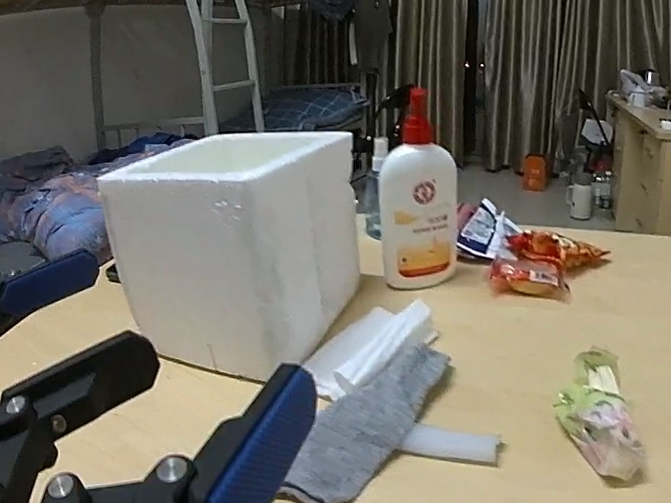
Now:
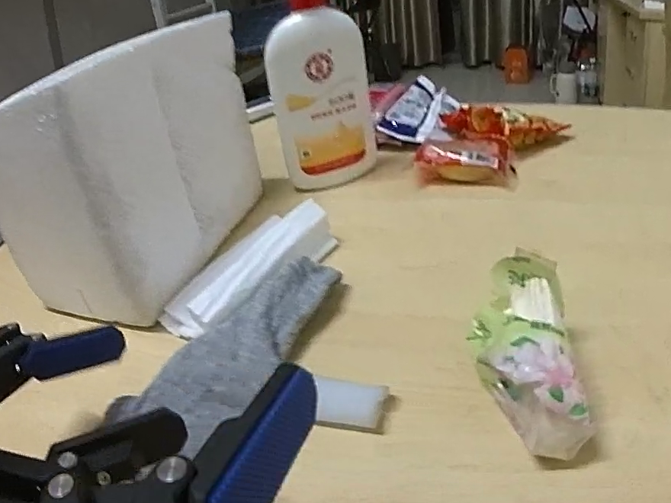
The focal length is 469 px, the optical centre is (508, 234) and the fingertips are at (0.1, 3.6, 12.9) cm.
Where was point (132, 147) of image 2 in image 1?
[290, 240]
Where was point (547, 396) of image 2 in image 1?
[619, 434]
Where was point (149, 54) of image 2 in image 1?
[305, 165]
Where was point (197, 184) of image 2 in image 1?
[324, 274]
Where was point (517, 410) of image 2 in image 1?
[596, 447]
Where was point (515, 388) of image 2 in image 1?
[596, 431]
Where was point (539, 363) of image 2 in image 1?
[614, 415]
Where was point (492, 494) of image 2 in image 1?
out of view
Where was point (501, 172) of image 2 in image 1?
[559, 288]
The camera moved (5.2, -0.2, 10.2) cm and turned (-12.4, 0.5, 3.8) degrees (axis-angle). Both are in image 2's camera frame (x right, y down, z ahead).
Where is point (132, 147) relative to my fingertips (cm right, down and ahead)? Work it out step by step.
In image 1: (290, 240)
Lens distortion: too large to triangulate
Depth ≈ 19.3 cm
Right of the camera ≈ -20.8 cm
Down from the camera ≈ -4.8 cm
From the fingertips = (right, down, depth) − fingertips = (-20.8, -4.8, 19.3) − (0.1, 3.6, 12.9) = (-20.9, -8.4, 6.4) cm
Would the fingertips close on that exact spot? no
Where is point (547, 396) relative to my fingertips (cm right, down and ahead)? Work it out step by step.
In image 1: (619, 434)
Lens distortion: too large to triangulate
Depth ≈ 15.5 cm
Right of the camera ≈ 1.3 cm
Down from the camera ≈ 5.6 cm
From the fingertips = (right, down, depth) − fingertips = (1.3, 5.6, 15.5) − (0.1, 3.6, 12.9) = (1.2, 2.0, 2.6) cm
Would the fingertips close on that exact spot? no
